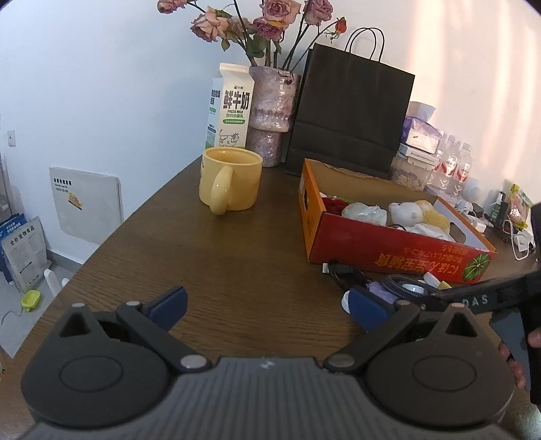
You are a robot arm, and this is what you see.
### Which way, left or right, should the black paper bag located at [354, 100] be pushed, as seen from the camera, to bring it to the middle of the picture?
left

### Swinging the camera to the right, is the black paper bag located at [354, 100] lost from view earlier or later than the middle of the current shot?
later

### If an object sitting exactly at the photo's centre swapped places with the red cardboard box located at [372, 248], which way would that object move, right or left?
right

